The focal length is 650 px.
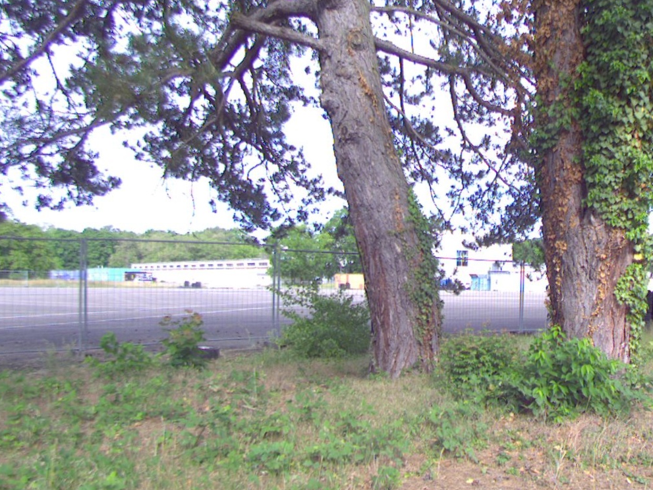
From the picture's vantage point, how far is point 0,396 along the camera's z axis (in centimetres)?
660

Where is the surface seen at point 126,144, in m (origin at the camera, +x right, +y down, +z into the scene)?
(-4.30, -2.09, 15.48)

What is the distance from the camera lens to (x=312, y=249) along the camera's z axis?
14.0m

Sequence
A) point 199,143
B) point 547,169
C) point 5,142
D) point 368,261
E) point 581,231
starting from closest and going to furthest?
point 581,231
point 547,169
point 368,261
point 5,142
point 199,143

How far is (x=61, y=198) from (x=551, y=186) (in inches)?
375

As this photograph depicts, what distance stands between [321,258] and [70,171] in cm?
443

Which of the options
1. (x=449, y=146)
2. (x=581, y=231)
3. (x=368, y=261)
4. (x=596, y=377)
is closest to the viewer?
(x=596, y=377)

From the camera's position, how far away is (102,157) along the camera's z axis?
12.1m

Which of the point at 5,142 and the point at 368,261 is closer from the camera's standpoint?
the point at 368,261

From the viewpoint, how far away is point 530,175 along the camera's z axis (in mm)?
6451

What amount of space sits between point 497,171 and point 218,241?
214 inches

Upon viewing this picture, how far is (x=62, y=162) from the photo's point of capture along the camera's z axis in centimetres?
1143

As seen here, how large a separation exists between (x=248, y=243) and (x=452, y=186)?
4.14m

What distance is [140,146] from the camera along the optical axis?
15.4 metres

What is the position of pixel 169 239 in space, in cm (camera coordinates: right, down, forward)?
(-278, -7, 1253)

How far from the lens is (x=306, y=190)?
1387 cm

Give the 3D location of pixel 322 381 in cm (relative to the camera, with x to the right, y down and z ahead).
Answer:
(-3, 149, 744)

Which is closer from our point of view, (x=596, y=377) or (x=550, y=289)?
(x=596, y=377)

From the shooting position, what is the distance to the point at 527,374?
18.2 feet

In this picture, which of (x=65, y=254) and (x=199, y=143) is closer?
(x=65, y=254)

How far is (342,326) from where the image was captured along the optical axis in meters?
12.0

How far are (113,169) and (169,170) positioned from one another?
2.02 m

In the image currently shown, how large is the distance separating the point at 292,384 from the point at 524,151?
353 centimetres
